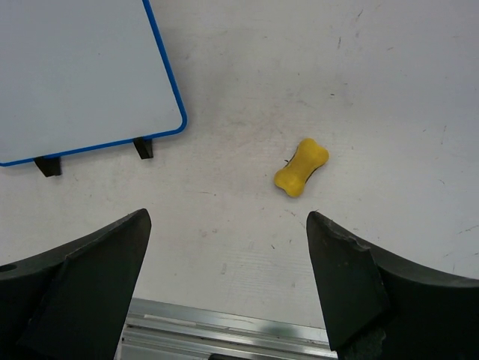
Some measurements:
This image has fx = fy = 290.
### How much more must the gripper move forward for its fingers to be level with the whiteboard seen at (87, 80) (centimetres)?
23.0 cm

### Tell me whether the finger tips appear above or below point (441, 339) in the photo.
above

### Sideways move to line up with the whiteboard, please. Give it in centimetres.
17.6 cm left

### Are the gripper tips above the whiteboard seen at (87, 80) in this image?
no

